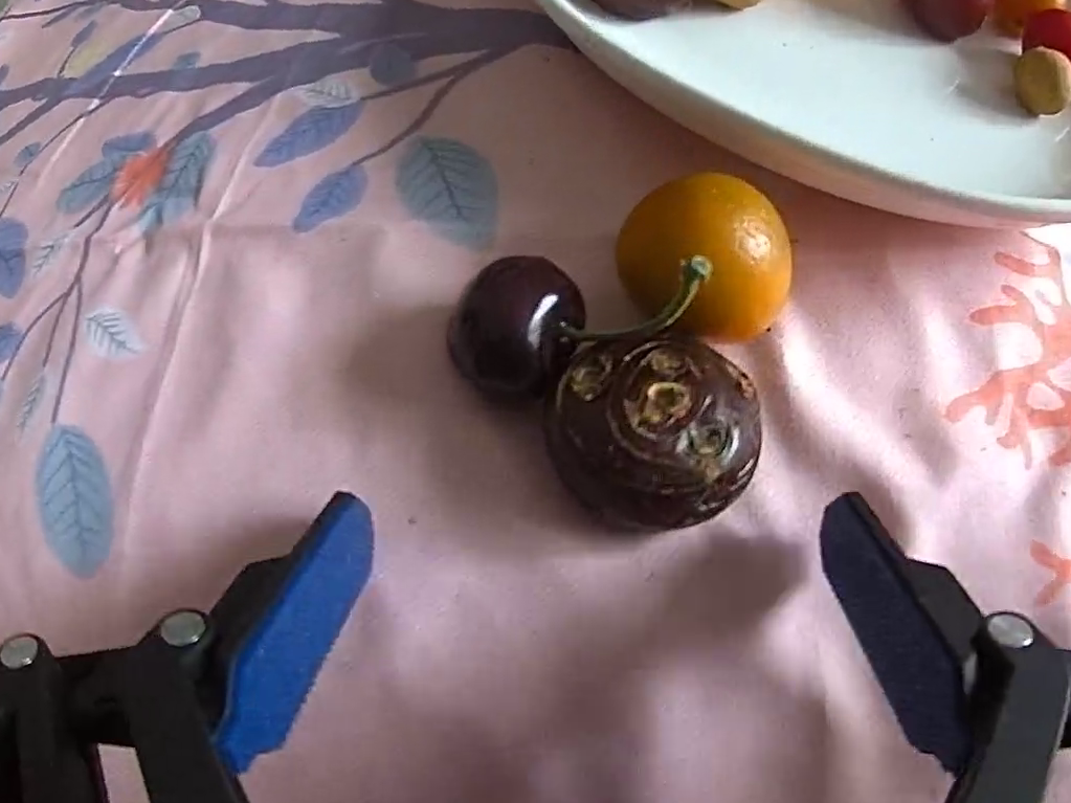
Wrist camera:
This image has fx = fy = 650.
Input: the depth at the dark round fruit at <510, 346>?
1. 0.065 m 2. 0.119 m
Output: 2.
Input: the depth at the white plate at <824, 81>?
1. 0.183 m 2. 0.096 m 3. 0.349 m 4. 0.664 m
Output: 1.
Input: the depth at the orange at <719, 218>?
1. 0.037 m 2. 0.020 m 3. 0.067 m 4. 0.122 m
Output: 4.
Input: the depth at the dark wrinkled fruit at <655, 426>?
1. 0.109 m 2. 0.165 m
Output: 1.
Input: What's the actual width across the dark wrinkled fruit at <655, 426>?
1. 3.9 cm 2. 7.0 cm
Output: 1.
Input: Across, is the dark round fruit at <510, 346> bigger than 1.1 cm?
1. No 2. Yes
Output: 2.
